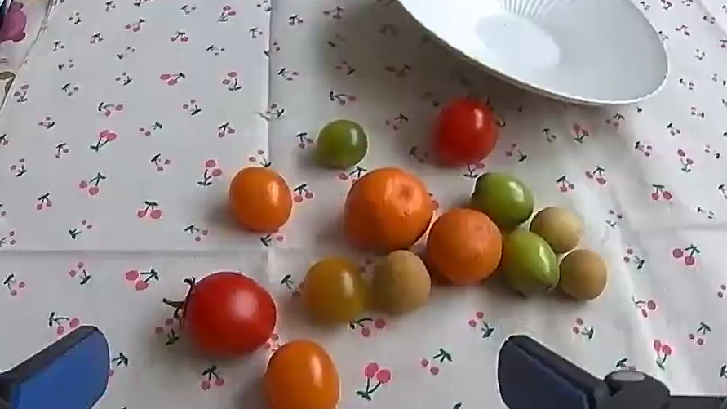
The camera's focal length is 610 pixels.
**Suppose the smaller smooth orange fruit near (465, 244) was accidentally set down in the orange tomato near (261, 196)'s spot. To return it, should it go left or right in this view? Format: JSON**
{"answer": "right"}

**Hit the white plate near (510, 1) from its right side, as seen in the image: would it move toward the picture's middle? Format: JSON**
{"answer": "yes"}

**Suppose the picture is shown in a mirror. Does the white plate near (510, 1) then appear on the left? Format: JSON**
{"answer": "yes"}

